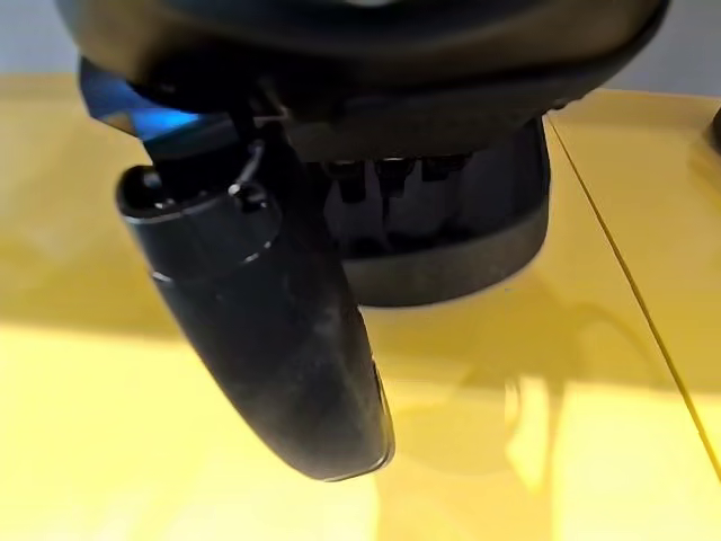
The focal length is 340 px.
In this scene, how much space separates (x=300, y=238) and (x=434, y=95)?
1.20 inches

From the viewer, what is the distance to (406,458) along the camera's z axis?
6.00 inches

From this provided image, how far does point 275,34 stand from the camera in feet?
0.139

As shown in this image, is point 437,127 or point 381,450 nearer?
point 437,127

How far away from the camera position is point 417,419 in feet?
0.531

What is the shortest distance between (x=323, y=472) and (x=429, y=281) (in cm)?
9.9

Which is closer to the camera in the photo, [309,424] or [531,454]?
[309,424]

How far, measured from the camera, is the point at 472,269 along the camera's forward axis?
0.164m

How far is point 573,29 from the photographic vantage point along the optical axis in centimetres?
4.4

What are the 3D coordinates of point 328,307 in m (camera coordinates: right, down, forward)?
(-0.006, 0.005, 0.064)

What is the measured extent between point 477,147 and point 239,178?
0.047 metres

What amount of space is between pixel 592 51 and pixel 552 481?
0.527ft

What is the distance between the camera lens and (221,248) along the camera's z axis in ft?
0.165

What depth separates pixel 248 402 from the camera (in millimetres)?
69

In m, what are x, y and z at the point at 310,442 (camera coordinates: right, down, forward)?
(-0.011, 0.037, 0.077)

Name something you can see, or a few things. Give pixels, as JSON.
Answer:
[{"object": "dark rounded slab", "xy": [472, 247]}]

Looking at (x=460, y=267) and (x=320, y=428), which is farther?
(x=460, y=267)

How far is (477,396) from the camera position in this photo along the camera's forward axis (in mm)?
167
